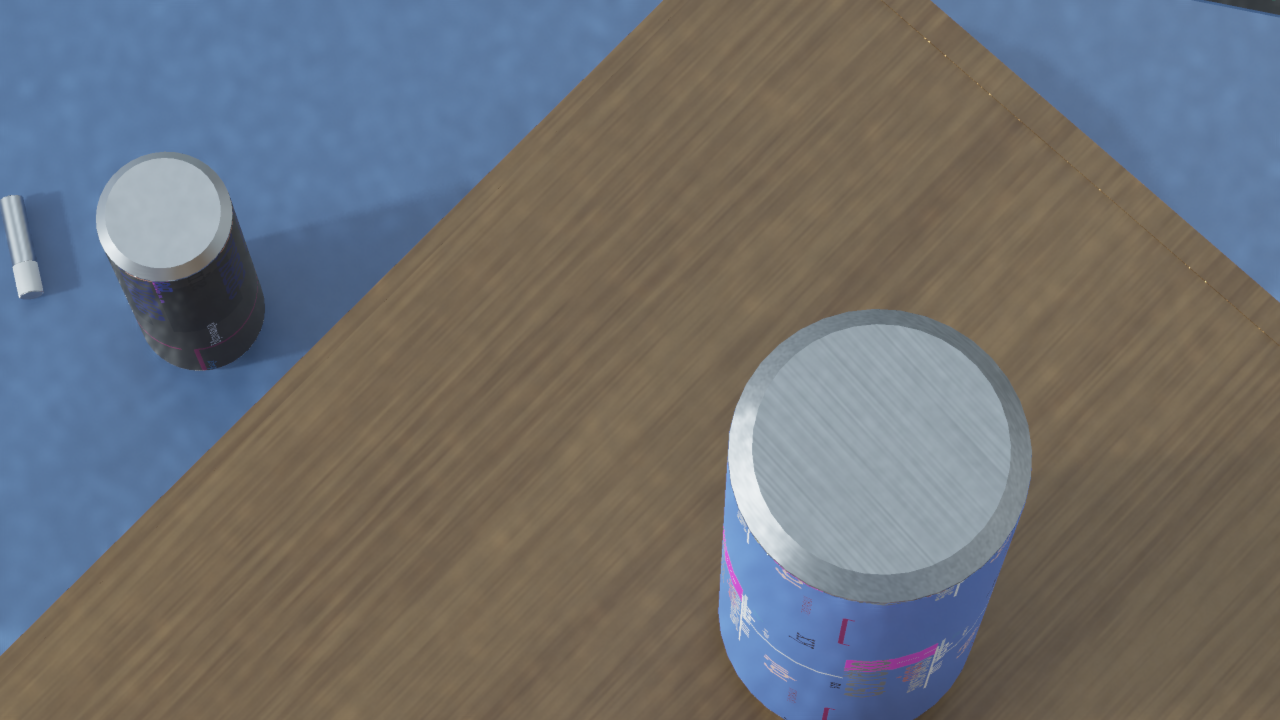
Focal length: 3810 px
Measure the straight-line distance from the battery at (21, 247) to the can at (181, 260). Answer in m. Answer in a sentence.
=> The Euclidean distance from the battery at (21, 247) to the can at (181, 260) measures 0.16 meters.
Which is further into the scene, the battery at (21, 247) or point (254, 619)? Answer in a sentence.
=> Of the battery at (21, 247) and point (254, 619), the more remote from the camera is the battery at (21, 247).
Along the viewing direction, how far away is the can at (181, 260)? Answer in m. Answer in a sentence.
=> Measured from the camera, the can at (181, 260) is 1.47 meters away.
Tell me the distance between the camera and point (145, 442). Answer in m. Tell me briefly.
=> Point (145, 442) sits 1.59 meters from the camera.
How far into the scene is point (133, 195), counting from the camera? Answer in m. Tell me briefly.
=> Point (133, 195) appears at a camera distance of 1.48 meters.
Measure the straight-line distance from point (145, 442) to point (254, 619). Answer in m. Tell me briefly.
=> The estimated distance from point (254, 619) to point (145, 442) is 0.81 meters.
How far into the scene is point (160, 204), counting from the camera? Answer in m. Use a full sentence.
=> The distance from the camera to point (160, 204) comes out to 1.48 meters.
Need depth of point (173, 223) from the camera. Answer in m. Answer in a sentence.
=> Relative to the camera, point (173, 223) sits at a depth of 1.48 meters.
